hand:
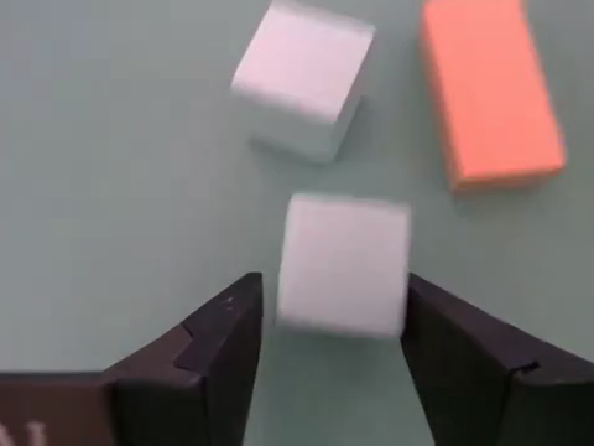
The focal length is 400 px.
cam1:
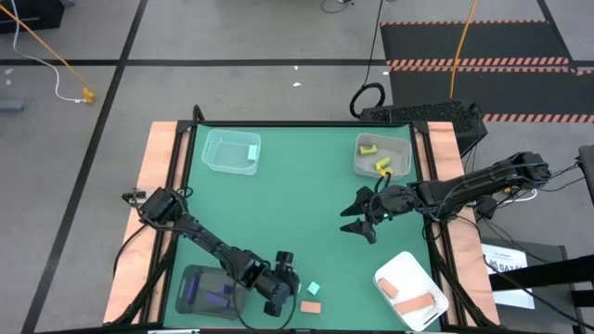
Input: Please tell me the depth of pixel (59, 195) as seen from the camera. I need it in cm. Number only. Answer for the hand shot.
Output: 13.0
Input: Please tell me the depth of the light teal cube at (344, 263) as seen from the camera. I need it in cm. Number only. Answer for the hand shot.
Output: 9.6
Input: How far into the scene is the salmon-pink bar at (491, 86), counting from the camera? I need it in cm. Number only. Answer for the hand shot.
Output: 12.0
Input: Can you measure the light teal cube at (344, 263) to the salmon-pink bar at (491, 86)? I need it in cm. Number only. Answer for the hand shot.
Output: 7.3
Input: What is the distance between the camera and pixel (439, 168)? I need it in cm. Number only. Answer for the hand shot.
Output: 13.0
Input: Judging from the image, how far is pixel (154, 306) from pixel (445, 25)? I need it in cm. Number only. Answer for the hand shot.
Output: 12.6
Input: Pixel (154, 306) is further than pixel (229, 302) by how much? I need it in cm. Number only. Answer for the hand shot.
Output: 3.5
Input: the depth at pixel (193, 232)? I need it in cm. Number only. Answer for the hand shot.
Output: 12.6
